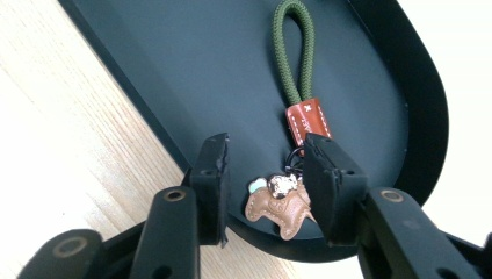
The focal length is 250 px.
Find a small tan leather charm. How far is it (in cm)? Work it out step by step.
Location: (288, 209)
Endpoints: (270, 178), (285, 240)
Size in the image = √((285 − 270)² + (240 − 178)²) = 64 px
True size ≈ 4.0 cm
Distance from the camera = focal length × true size ÷ size in the image = 250 × 4.0 ÷ 64 = 15.6 cm
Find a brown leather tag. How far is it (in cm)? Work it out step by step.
Location: (306, 119)
Endpoints: (290, 128), (324, 117)
Size in the image = √((324 − 290)² + (128 − 117)²) = 36 px
True size ≈ 2.3 cm
Distance from the camera = focal length × true size ÷ size in the image = 250 × 2.3 ÷ 36 = 16.0 cm
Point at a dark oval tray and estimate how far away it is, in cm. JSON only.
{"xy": [185, 50], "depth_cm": 16.1}
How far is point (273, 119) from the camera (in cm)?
16.5
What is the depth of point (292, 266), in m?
0.166
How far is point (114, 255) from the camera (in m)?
0.061
